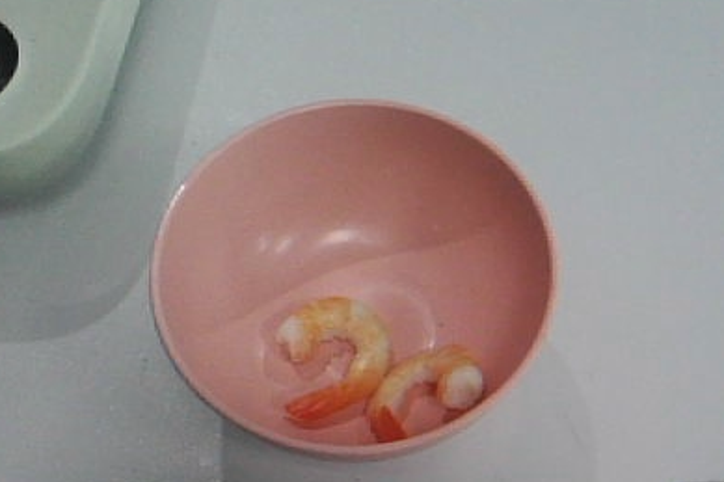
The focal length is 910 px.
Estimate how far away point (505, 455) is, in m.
0.338
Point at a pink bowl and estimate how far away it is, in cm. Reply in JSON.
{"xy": [378, 203], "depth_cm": 35.5}
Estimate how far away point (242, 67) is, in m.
0.414
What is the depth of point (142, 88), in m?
0.407
